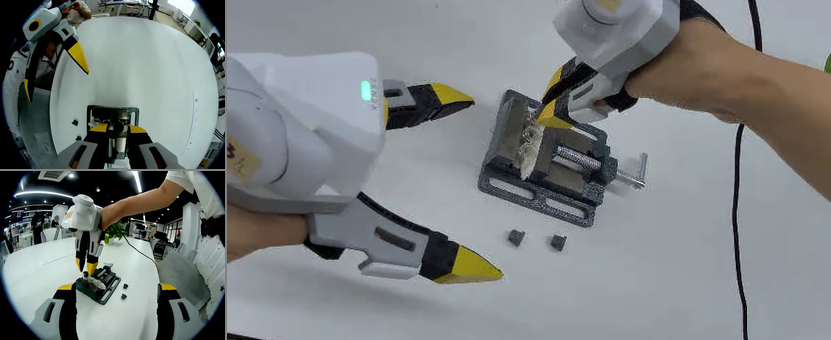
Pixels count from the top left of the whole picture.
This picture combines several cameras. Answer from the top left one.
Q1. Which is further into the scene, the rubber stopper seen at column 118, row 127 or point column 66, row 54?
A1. point column 66, row 54

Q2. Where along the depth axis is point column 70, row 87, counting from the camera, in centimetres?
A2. 21.4 cm

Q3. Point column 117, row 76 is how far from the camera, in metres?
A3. 0.210 m

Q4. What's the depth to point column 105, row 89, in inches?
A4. 8.1 in

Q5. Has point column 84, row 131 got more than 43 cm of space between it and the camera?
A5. nope

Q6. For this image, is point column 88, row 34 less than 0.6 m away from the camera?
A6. yep

